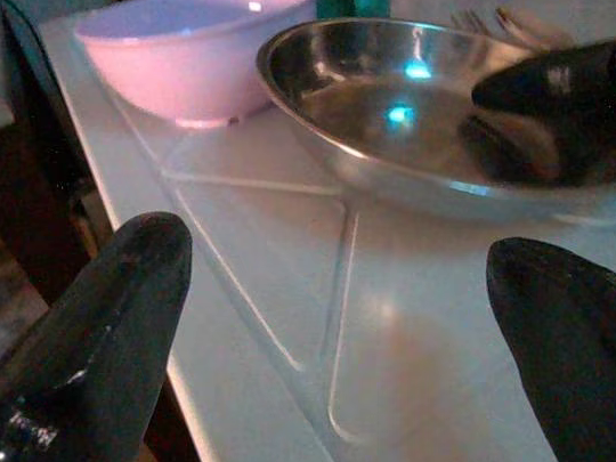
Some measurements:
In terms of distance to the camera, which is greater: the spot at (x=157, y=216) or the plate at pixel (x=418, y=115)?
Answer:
the plate at pixel (x=418, y=115)
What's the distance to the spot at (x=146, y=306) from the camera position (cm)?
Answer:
approximately 7.3cm
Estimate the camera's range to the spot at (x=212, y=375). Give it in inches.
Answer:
approximately 5.4in
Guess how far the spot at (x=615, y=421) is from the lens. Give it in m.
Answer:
approximately 0.062m
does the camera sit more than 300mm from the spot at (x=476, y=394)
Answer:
no
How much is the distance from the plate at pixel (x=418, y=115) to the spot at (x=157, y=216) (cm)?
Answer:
approximately 17.8cm
